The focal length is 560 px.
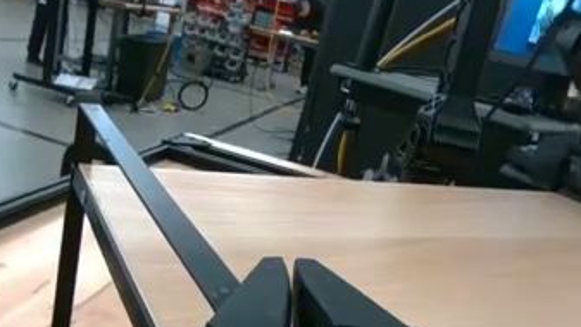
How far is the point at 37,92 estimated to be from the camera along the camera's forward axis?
10.481 ft

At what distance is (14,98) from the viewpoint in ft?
9.864

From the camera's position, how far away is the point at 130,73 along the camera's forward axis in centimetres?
340.3

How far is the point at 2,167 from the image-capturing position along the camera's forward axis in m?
2.254

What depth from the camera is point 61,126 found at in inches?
108.83
